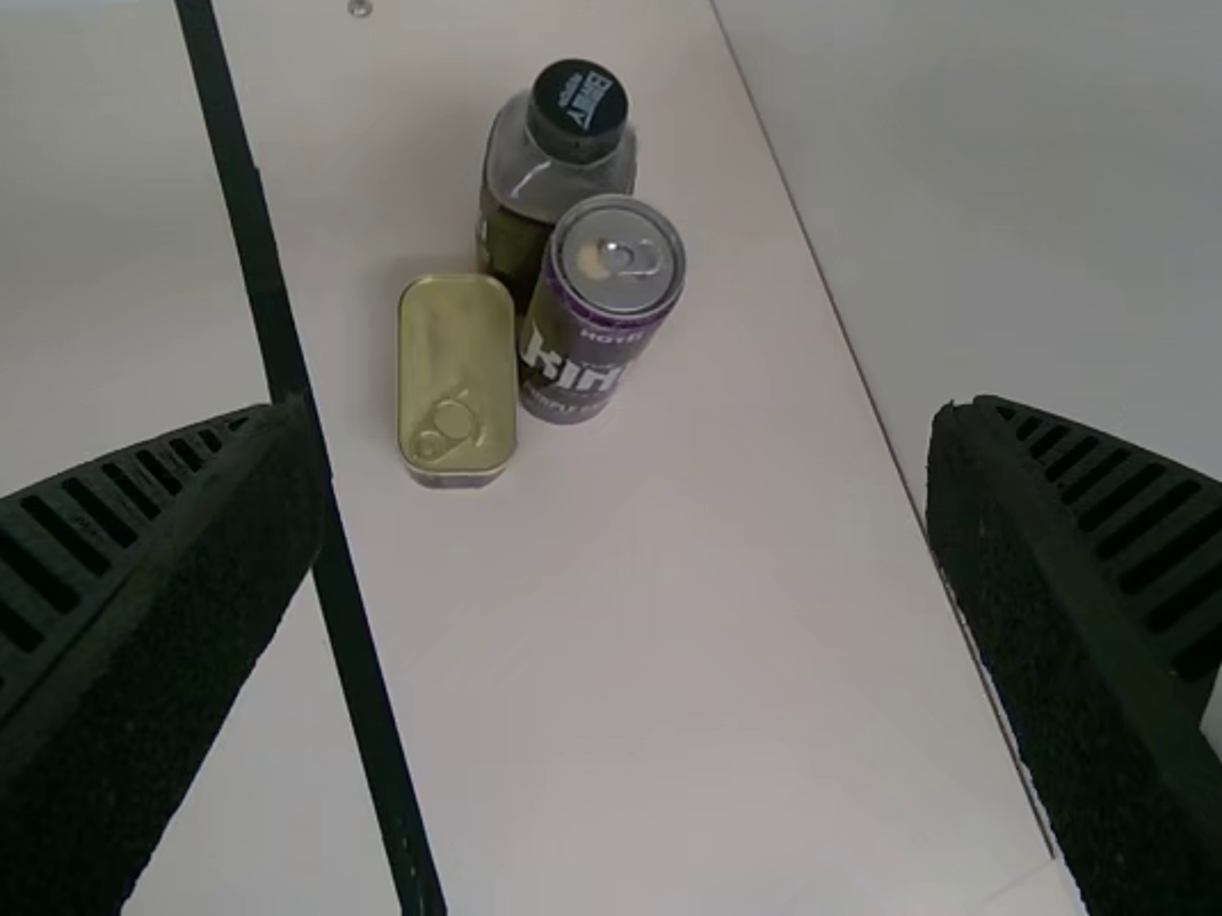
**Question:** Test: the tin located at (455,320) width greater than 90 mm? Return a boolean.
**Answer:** False

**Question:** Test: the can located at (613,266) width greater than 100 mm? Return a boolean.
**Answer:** False

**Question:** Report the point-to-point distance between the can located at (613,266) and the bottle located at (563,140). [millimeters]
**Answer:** Approximately 54 mm

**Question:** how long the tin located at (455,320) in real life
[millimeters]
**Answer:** Approximately 103 mm

